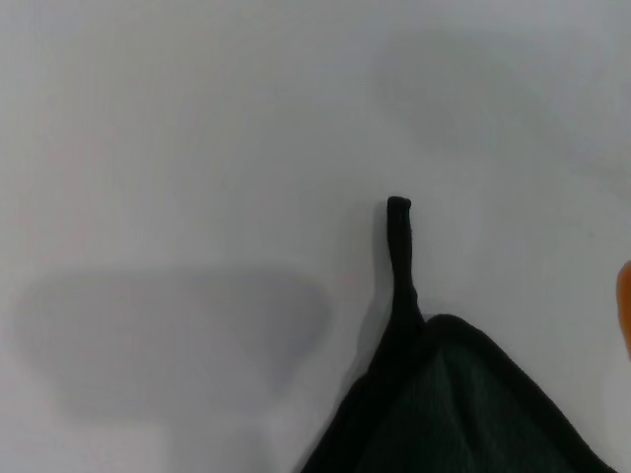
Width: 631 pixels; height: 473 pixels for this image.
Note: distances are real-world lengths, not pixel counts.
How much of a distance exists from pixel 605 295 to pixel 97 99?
0.215 m

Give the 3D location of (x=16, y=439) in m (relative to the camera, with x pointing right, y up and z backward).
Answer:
(-0.093, -0.064, -0.194)

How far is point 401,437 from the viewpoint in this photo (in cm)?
19.4

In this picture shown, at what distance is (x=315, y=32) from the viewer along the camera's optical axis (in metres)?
0.264

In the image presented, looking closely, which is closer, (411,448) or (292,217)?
(411,448)

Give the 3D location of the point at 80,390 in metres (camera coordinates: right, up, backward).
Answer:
(-0.076, -0.050, -0.201)

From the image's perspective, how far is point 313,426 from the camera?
0.207m

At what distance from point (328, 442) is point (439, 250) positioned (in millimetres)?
85

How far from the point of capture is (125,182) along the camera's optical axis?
0.228 m

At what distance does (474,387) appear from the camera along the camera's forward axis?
0.682ft

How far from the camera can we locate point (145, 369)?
20.6cm

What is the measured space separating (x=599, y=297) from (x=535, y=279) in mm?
26

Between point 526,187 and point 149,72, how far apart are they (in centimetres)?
16.2

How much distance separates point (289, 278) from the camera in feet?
0.735

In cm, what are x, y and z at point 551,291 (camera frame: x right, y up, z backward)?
(9.5, -2.0, -23.6)

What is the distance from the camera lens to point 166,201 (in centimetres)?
22.8

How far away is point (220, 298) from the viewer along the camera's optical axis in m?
0.218

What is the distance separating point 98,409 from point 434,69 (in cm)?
19.3

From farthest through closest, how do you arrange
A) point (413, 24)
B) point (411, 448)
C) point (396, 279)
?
1. point (413, 24)
2. point (396, 279)
3. point (411, 448)

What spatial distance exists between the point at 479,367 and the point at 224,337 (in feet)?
0.297

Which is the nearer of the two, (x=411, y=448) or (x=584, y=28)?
(x=411, y=448)

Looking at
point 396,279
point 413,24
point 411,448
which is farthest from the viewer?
point 413,24
